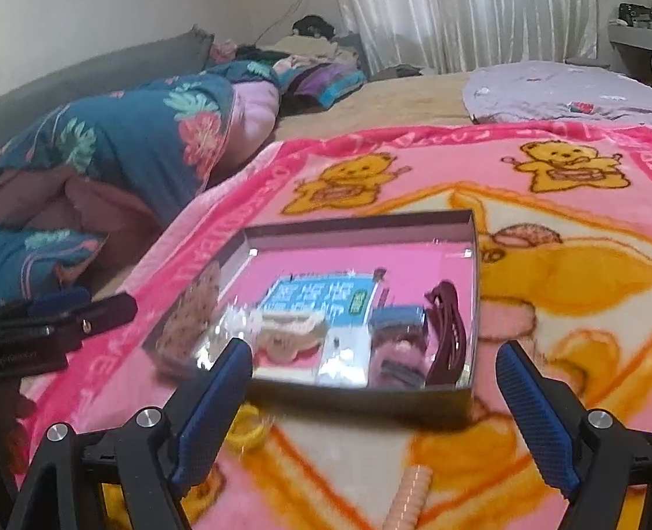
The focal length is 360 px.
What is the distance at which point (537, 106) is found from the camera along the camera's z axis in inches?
26.70

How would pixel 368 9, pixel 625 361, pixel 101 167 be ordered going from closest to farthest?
1. pixel 625 361
2. pixel 101 167
3. pixel 368 9

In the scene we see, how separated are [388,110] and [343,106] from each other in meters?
0.27

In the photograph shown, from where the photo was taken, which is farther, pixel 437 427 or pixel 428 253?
pixel 428 253

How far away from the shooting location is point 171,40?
5.466 ft

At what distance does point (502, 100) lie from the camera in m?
0.77

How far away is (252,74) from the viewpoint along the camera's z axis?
3.519ft

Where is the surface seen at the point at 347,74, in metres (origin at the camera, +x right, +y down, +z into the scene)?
(0.077, -0.850, 1.432)

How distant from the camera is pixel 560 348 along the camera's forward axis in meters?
0.23

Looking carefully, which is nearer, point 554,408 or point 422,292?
point 554,408

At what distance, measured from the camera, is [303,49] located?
2089 mm

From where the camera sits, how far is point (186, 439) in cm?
7.7

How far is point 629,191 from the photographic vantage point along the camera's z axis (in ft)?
1.15

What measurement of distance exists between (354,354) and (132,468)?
0.22 meters

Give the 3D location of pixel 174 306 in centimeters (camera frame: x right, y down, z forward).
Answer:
(-16.8, 4.6, 36.6)

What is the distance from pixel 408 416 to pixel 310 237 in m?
0.27

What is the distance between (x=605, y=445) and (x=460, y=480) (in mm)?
151
